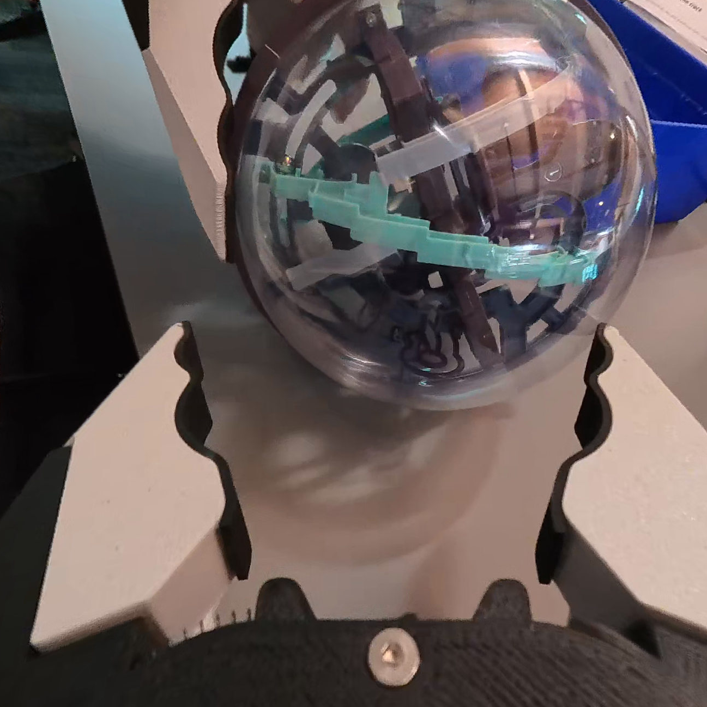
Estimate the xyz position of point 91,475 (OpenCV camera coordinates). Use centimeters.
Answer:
(-4.5, 2.1, 8.0)

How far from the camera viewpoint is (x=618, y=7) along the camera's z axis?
0.433 meters

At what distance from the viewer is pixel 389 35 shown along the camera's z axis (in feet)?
0.407

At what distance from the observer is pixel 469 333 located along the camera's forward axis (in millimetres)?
131

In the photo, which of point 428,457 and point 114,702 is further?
point 428,457

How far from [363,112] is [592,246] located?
0.077 m

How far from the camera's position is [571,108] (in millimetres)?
118

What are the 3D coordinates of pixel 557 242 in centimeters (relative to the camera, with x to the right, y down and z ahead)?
(5.9, -3.2, 12.1)

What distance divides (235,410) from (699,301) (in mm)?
376

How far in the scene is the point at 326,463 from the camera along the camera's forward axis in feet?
0.640

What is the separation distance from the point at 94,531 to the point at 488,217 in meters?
0.111

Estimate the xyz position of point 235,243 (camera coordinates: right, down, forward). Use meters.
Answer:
(-0.039, -0.037, 0.154)

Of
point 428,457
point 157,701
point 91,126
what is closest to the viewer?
point 157,701

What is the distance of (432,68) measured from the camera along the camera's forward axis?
119 millimetres

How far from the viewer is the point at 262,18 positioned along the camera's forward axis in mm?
188

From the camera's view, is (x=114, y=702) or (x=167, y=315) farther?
(x=167, y=315)

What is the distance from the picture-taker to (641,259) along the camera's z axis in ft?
0.455

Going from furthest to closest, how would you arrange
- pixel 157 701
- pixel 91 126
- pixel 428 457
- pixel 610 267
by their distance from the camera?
pixel 91 126, pixel 428 457, pixel 610 267, pixel 157 701

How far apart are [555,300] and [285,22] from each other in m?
0.119

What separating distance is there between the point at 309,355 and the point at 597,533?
0.104 metres

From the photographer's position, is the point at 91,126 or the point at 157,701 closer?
the point at 157,701

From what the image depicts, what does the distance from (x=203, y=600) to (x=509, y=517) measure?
165 millimetres

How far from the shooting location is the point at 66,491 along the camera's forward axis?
0.255 feet
